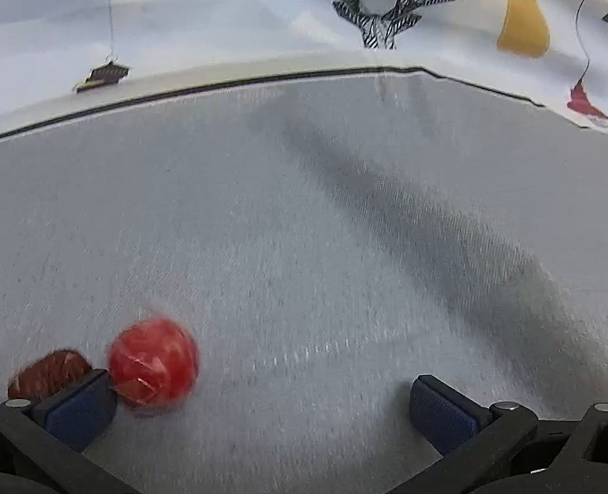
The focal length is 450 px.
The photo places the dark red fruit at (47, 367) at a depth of 12 cm.
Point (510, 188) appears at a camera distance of 23 cm.
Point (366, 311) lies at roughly 16 cm from the camera.
